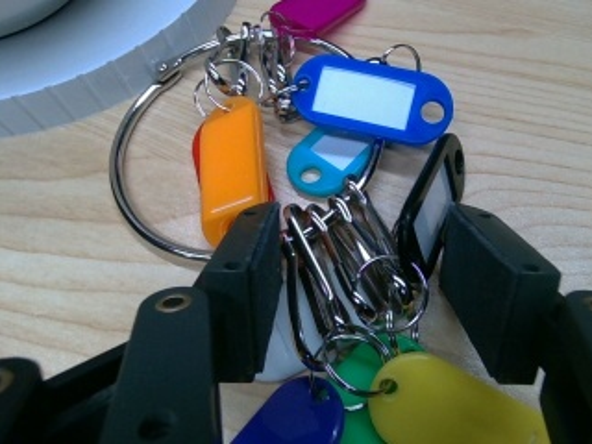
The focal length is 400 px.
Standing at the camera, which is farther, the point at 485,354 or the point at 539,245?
the point at 539,245

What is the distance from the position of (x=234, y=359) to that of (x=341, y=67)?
8.7cm

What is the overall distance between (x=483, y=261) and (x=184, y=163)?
0.095m

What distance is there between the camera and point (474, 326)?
77 millimetres

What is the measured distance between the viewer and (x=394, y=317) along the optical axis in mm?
94

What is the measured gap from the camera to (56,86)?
13.2 cm

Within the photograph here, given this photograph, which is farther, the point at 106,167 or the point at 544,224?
the point at 106,167

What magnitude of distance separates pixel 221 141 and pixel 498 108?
0.090m

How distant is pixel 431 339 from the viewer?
0.100 meters

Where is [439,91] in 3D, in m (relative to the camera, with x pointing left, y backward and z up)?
(-0.041, -0.113, 0.038)

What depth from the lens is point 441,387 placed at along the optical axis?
0.082m

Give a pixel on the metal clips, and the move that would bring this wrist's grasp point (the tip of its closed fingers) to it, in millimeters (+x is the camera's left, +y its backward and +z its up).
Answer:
(346,250), offset (5, 9, -1)

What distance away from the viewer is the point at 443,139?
0.314 ft

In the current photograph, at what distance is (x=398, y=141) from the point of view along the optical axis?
0.116 m

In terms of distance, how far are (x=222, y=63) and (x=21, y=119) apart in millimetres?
67

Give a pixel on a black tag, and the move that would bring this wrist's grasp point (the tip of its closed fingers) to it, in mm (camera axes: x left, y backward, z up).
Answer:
[433, 197], offset (-13, 21, 12)

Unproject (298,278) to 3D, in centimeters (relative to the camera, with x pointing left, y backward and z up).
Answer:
(-0.1, -9.7, -1.4)

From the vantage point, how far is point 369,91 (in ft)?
0.381

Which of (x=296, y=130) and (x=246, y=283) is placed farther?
(x=296, y=130)

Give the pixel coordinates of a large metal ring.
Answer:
[126,197]
